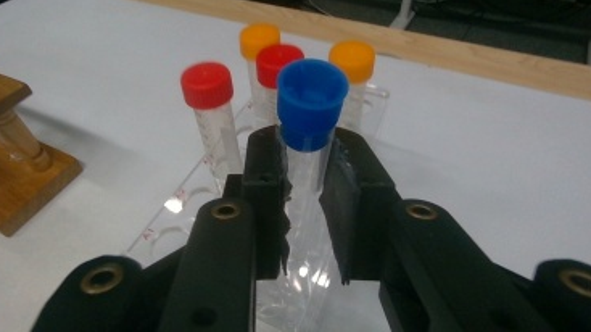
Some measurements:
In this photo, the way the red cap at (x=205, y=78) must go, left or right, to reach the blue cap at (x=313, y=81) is right.
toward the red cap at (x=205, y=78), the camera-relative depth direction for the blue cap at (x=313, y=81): farther
